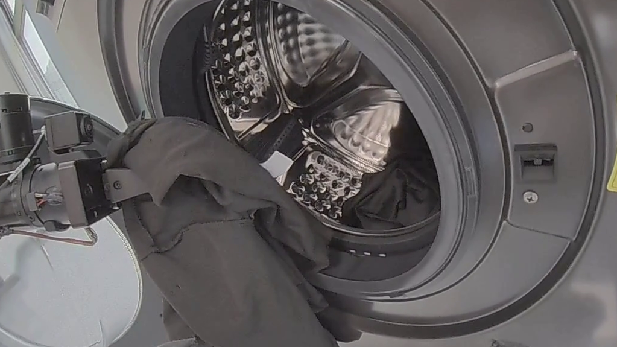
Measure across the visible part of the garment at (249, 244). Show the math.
True span ≈ 15.0 cm
Endpoints: (155, 283), (314, 218)
Span in pixels = sqrt((314 - 155)^2 + (283 - 218)^2) = 172 px
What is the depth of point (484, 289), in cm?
21.5
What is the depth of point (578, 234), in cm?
14.3
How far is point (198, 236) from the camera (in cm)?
24.3
